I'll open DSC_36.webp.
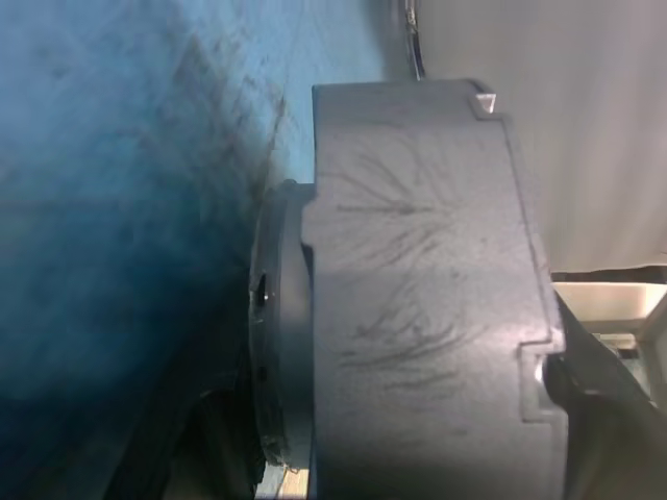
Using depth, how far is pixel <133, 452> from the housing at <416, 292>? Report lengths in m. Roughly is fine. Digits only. 0.05
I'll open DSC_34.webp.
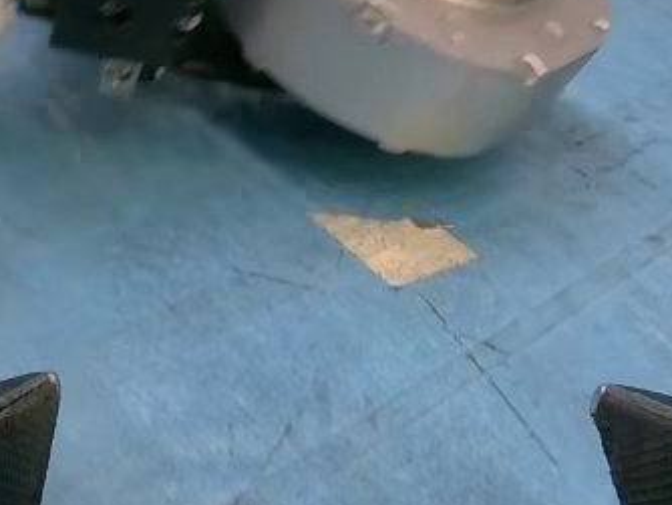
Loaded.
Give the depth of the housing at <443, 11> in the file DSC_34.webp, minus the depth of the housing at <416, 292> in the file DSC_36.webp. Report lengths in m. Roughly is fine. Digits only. 0.11
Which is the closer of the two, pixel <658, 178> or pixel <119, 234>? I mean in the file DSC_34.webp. pixel <119, 234>
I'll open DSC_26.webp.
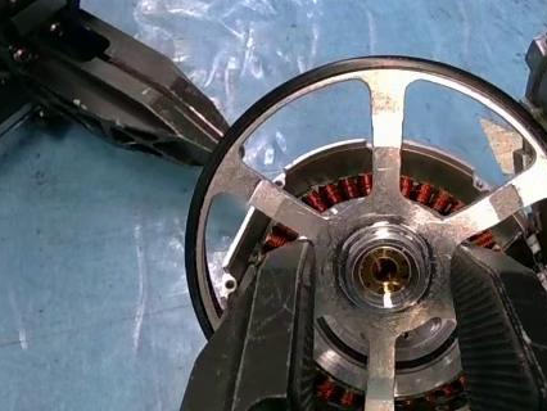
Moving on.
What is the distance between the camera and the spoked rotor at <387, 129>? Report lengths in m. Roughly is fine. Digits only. 0.10
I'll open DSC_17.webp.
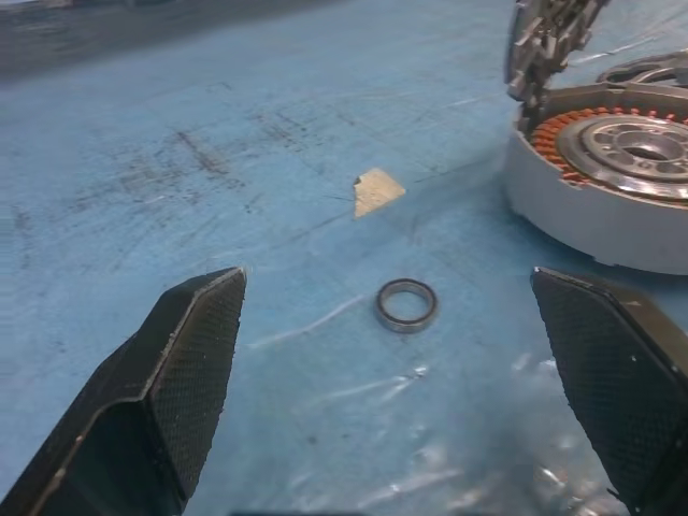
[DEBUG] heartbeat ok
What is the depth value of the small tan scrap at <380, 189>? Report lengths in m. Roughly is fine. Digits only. 0.19
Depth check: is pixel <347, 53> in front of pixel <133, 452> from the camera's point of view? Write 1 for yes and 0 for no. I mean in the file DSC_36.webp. 0
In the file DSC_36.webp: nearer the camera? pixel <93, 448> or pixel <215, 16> pixel <93, 448>
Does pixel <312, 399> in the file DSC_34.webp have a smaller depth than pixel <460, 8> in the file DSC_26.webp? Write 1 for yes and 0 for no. 1
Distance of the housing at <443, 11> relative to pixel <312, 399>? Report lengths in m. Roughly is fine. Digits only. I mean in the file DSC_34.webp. 0.08
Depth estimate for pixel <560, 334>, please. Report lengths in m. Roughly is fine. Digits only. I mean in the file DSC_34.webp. 0.17
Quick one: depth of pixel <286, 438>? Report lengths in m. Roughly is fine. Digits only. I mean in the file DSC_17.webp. 0.11
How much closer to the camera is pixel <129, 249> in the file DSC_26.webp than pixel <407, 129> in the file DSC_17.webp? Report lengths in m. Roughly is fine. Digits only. 0.05
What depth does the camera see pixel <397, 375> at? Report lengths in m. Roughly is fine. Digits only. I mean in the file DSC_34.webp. 0.15
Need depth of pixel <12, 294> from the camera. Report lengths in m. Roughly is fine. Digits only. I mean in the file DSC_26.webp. 0.17
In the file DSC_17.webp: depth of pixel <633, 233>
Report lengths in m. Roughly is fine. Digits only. 0.13
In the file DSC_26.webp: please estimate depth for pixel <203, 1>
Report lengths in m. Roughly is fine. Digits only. 0.24
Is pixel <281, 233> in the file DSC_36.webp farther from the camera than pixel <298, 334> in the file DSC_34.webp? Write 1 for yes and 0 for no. 0
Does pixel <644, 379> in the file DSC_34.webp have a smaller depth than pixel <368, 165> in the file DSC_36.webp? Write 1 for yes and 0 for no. 0
